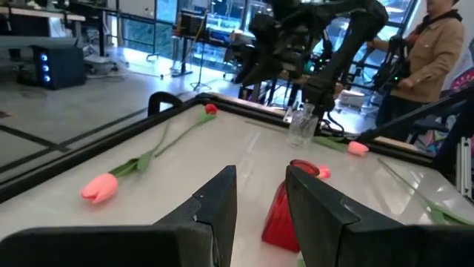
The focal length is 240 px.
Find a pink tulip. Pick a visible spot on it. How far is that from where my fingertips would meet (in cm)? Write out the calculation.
Where the fingertips would meet: at (261, 177), depth ~ 11.0 cm
Pink tulip: at (101, 188), depth ~ 32.8 cm
Ahead = object depth - fingertip depth = 32.8 - 11.0 = 21.8 cm
Right of the fingertips ~ -20.1 cm
Down from the fingertips ~ 5.3 cm
Distance = sqrt(ahead**2 + right**2 + down**2) = sqrt(21.8**2 + (-20.1)**2 + 5.3**2) = 30.1 cm
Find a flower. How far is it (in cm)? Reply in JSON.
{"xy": [211, 110], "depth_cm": 71.5}
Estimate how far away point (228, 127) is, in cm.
65.2
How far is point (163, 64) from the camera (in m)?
4.93
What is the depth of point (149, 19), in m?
4.84
